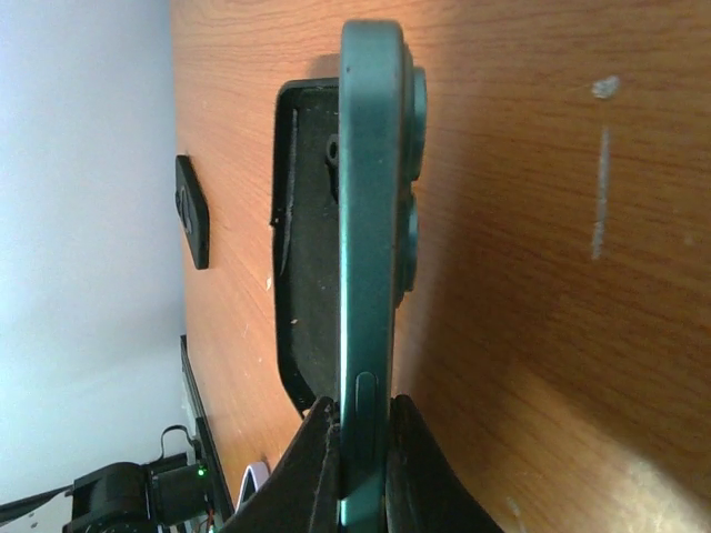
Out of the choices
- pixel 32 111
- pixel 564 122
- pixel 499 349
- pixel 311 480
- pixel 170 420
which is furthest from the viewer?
pixel 170 420

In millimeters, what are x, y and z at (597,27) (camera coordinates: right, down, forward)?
(44, -43, 77)

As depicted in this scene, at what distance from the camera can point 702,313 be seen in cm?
6.7

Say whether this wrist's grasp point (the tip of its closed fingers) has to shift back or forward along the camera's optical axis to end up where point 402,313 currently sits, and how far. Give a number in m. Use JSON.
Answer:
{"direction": "forward", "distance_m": 0.047}

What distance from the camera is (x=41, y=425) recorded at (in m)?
0.74

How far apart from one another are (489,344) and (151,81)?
2.248 feet

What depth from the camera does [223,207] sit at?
372 millimetres

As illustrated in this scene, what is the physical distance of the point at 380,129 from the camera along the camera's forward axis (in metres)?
0.06

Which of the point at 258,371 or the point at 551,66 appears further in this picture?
the point at 258,371

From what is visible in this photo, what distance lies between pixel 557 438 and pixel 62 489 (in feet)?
3.27

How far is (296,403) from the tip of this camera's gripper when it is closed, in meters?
0.14

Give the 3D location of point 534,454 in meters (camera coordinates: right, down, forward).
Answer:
(0.041, 0.044, 0.099)

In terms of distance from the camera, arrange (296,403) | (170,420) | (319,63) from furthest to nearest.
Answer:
(170,420), (296,403), (319,63)

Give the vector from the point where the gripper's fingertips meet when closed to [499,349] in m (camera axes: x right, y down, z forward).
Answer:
(0.034, -0.012, 0.011)

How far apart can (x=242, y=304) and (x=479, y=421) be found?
26.0 centimetres

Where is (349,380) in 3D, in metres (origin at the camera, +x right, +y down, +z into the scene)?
(-0.001, 0.019, 0.070)

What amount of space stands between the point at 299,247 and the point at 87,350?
696mm

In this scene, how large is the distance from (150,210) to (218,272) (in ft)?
1.15

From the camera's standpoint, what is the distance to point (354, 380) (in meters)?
0.07

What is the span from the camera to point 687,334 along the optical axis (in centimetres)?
6.9

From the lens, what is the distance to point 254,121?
26.8cm

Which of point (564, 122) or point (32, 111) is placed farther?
point (32, 111)

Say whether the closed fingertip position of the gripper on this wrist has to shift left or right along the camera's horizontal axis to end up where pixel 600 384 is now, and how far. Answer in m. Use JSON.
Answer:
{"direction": "right", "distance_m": 0.046}

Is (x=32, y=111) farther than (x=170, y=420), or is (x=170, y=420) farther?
(x=170, y=420)

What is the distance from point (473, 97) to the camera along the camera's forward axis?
0.347 feet

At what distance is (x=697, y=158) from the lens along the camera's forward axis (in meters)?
0.07
